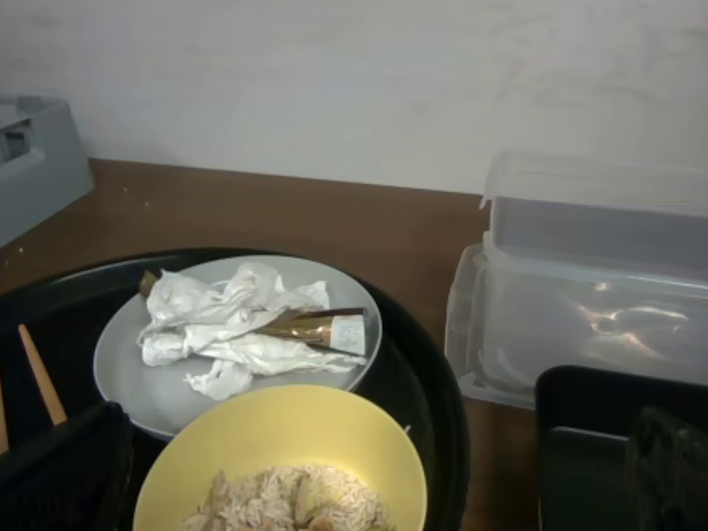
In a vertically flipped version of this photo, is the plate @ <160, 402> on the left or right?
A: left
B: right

A

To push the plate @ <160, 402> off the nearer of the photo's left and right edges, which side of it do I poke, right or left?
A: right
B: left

A

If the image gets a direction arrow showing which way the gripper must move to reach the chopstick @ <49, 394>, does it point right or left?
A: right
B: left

B

